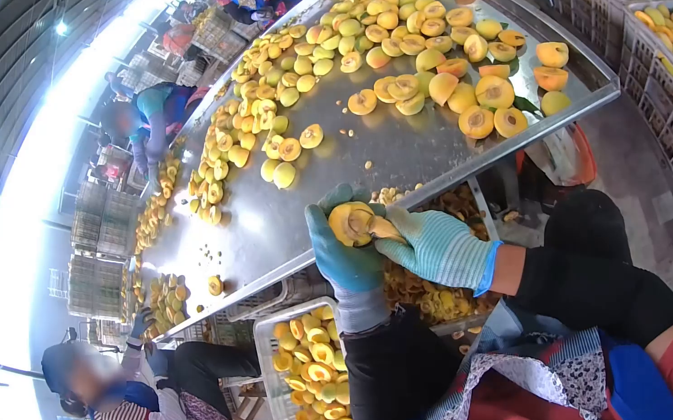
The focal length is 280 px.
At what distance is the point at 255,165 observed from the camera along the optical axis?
802 mm

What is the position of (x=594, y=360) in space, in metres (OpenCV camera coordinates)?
(0.219, 0.126, 0.133)

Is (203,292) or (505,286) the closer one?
(505,286)

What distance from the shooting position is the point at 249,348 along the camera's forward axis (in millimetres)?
1114

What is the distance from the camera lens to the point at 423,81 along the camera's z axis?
0.481 m

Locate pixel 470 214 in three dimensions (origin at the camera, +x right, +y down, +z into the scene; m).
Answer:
(0.331, 0.007, 0.636)

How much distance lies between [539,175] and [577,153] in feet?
0.454

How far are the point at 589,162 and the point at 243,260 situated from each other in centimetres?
89.3

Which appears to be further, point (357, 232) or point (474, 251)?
point (357, 232)

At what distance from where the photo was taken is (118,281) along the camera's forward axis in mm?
1905

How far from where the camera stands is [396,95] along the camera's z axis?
1.561 feet

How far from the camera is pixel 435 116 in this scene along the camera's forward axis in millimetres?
478

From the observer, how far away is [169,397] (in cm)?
65.5

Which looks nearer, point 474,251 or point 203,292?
point 474,251

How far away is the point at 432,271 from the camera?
0.952 ft

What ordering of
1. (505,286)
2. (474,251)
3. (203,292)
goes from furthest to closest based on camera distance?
(203,292) → (474,251) → (505,286)

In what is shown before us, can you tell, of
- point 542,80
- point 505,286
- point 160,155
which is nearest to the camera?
point 505,286

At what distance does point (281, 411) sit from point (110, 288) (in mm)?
2160

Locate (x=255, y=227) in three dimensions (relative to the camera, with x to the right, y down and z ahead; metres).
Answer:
(-0.215, 0.043, 0.717)

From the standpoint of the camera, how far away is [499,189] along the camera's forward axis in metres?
0.605

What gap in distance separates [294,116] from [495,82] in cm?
55.0

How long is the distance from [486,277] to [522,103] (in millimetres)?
321

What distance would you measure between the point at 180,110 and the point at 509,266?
1829 mm
